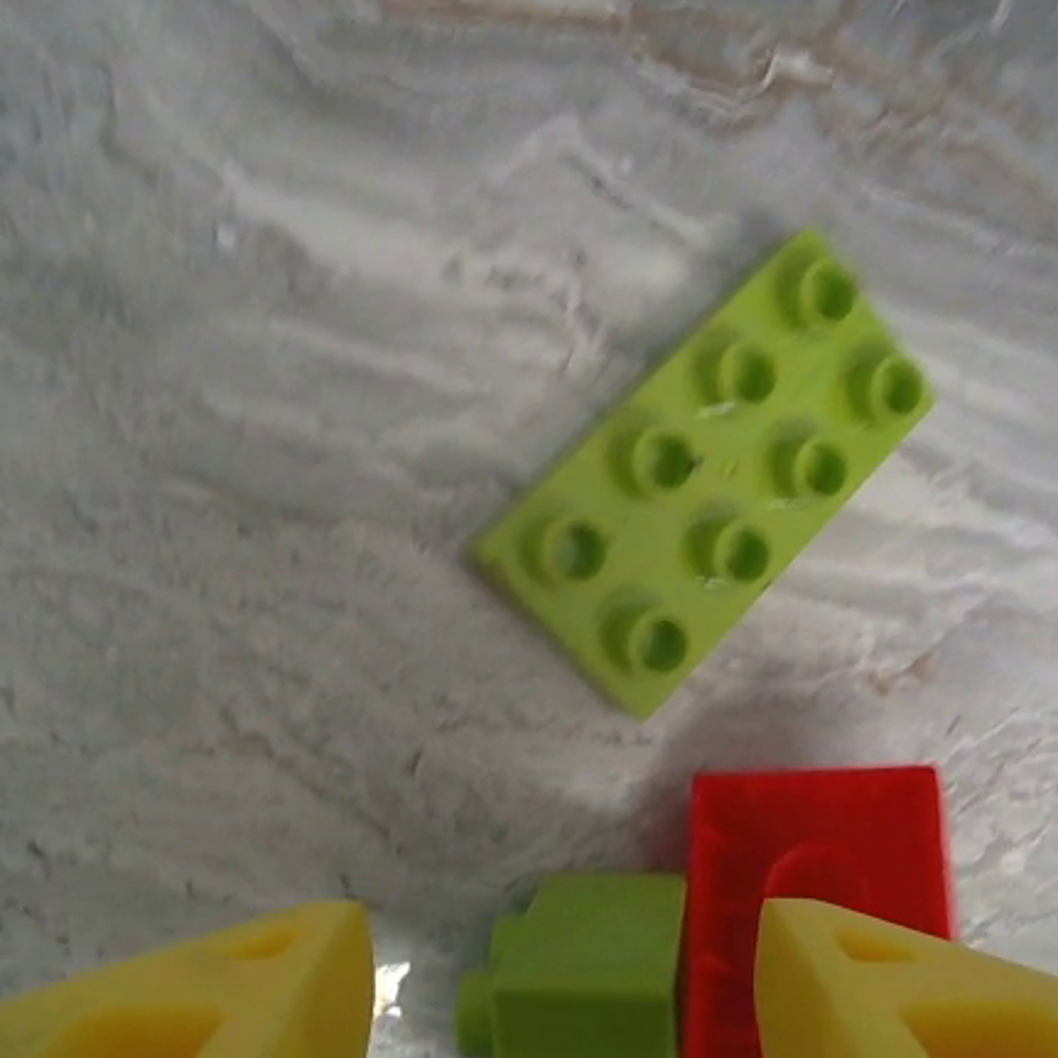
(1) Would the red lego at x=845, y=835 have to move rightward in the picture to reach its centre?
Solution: no
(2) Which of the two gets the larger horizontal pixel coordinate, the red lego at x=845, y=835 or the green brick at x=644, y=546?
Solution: the red lego
